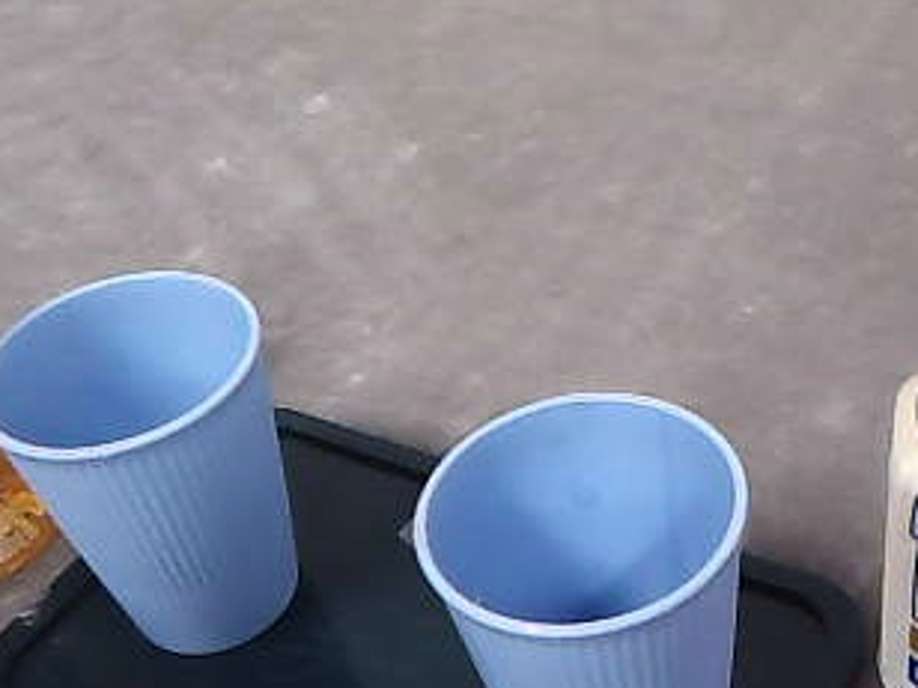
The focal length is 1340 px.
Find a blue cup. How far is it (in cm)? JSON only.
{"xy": [126, 403], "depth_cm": 43.6}
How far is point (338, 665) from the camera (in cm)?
43.4
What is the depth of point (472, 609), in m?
0.31
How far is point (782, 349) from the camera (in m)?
0.53
